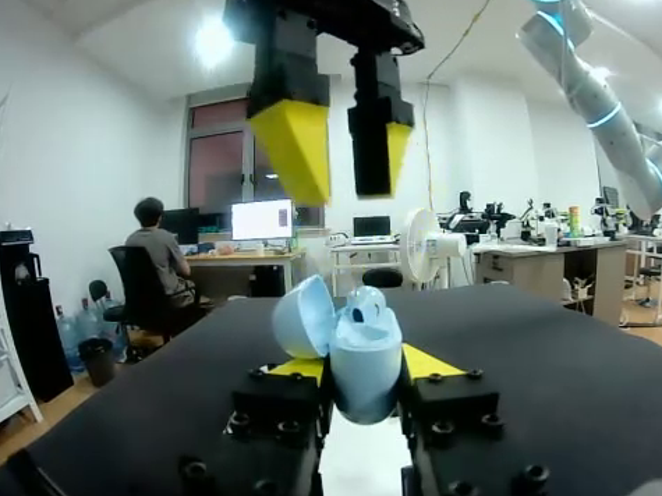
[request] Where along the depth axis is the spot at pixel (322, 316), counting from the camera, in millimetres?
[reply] 107
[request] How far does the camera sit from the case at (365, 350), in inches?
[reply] 3.6
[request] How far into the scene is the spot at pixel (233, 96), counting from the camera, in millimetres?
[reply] 2740
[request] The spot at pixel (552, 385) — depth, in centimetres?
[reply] 20.0
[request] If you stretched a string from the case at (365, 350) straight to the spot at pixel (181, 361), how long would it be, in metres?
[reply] 0.346
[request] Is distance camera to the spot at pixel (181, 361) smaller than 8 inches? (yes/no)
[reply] No.
